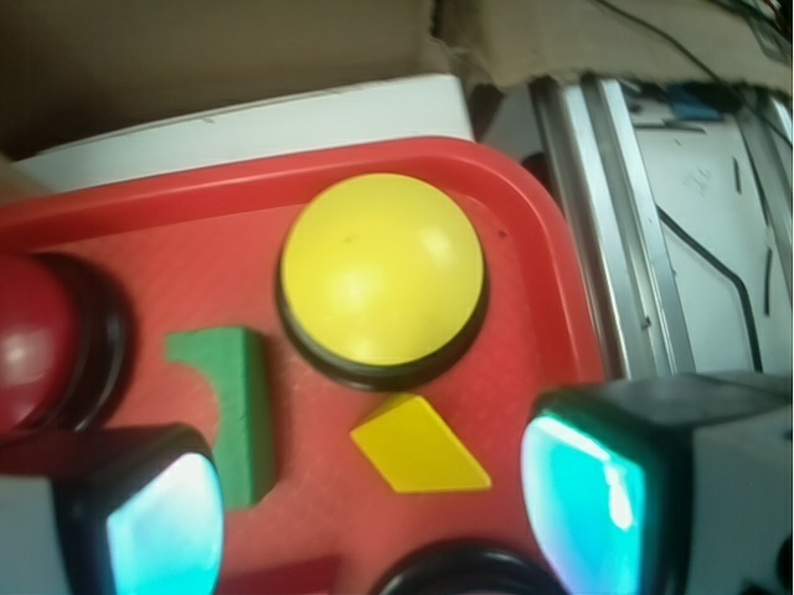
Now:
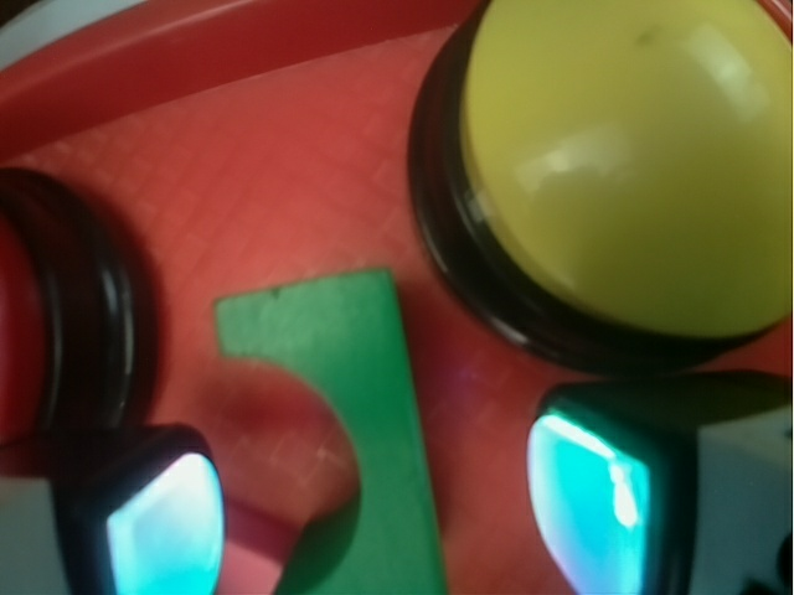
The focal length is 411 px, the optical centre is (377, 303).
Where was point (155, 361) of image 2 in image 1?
[130, 368]
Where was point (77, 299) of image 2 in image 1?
[96, 328]
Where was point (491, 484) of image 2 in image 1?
[306, 449]
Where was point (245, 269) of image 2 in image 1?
[187, 322]
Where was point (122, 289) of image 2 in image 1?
[119, 326]
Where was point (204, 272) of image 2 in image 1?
[165, 321]
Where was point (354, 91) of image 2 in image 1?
[257, 233]
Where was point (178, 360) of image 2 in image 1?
[143, 368]
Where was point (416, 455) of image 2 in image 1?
[243, 408]
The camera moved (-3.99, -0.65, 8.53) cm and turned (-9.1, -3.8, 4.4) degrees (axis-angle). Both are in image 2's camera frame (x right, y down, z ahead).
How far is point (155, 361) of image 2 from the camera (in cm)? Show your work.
In image 1: (130, 368)
Lens distortion: small
Without the rotation = (130, 368) rotated by (9.1, 3.8, -4.4) degrees = (172, 318)
Shift in y = 318 - 361 = -43 px
Pixels from centre = 318 - 303 = 15 px
Depth = (focal length * move down - pixels from centre * move ahead) / shift = (411 * (-0.65) - 15 * 8.53) / (-43) = (-267.15 - 127.95) / (-43) = -395.1 / (-43) = 9.2 cm
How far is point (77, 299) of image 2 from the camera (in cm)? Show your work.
In image 1: (96, 328)
Lens distortion: too large to triangulate
Estimated depth: about 8.1 cm
